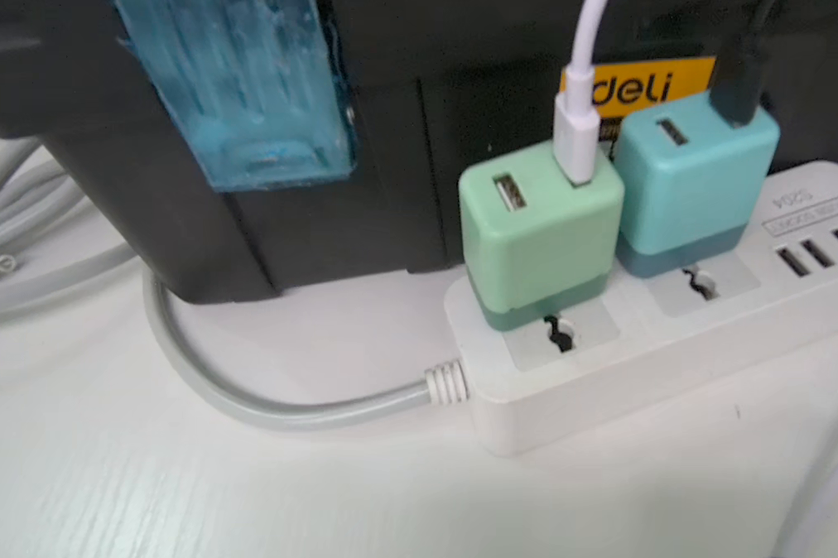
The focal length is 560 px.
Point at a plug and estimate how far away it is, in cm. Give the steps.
Position in the image: (536, 220)
Edges: (519, 150), (570, 305)
Apparent span = √((570 − 519)² + (305 − 150)²) = 163 px
Actual span ≈ 4.7 cm
Depth = focal length × actual span / apparent span = 560 × 4.7 / 163 = 16.1 cm
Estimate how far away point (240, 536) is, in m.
0.174
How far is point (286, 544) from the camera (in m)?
0.171
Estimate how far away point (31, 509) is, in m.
0.183
